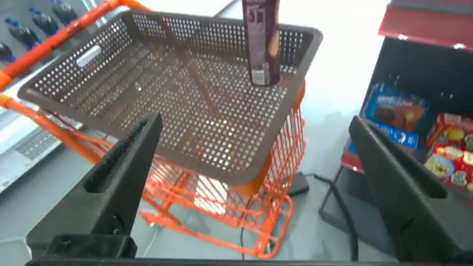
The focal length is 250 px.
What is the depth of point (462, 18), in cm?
35.9
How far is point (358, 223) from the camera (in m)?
0.919
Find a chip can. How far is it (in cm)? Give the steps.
Location: (260, 44)
Edges: (246, 43), (278, 43)
Size in pixels = 278 − 246 = 32 px
Physical size ≈ 5.7 cm
Distance = focal length × physical size / size in pixels = 250 × 5.7 / 32 = 44.5 cm
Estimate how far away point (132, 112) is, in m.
0.505
